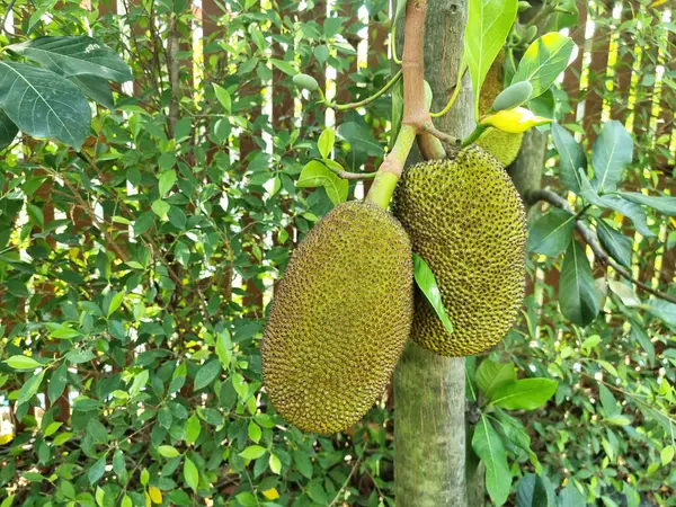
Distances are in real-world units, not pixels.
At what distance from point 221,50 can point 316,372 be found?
0.80 metres

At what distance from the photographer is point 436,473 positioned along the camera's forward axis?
651 millimetres

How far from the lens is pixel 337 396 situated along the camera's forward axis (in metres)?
0.50

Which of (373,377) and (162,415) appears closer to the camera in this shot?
(373,377)

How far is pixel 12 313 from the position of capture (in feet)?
3.50

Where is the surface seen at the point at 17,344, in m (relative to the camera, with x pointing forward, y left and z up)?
(1.07, 0.57, -0.16)

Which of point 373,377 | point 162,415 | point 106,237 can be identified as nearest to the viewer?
point 373,377

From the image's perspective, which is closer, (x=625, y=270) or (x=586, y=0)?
(x=625, y=270)

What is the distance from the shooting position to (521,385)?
78cm

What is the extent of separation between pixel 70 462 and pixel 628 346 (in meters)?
1.25

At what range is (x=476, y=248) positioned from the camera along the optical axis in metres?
0.53

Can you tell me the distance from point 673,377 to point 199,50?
1.26 m

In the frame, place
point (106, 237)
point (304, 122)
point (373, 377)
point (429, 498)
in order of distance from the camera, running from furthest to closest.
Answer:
point (304, 122), point (106, 237), point (429, 498), point (373, 377)

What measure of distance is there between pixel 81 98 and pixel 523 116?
327mm

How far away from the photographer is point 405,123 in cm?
51

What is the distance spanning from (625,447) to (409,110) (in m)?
1.15

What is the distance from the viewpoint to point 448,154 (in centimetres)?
53

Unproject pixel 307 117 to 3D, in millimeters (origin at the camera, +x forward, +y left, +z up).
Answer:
(1356, 70, 307)

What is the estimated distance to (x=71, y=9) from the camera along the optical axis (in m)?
0.88

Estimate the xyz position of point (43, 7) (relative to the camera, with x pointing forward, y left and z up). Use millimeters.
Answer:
(755, 371, 310)

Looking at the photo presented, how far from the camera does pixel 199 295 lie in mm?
1056

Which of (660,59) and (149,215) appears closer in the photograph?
(149,215)

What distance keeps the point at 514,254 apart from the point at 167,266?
626 mm
